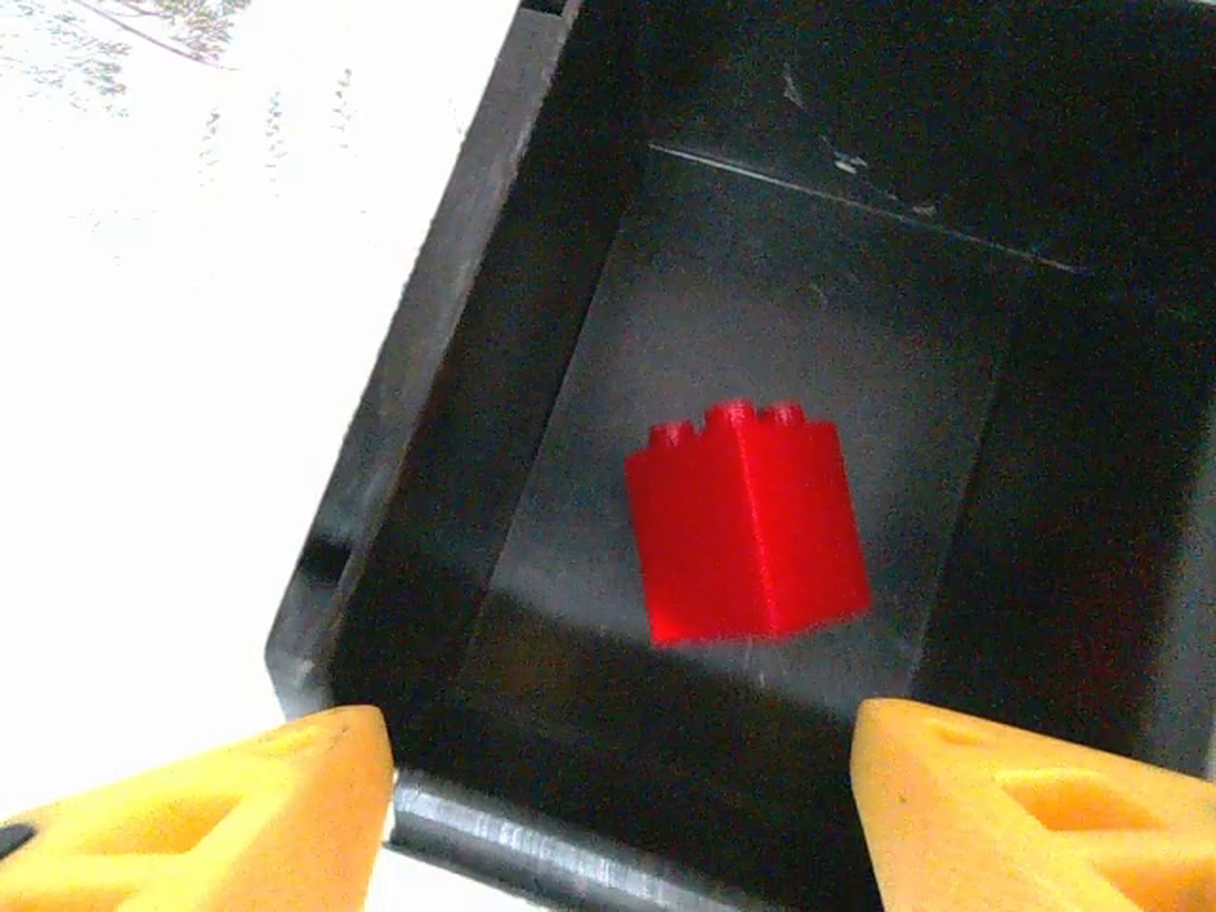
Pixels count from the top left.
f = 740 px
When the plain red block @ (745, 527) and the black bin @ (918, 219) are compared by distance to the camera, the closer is the plain red block.
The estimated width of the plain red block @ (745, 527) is 4.5 cm.
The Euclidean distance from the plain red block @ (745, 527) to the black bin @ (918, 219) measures 9.5 cm.
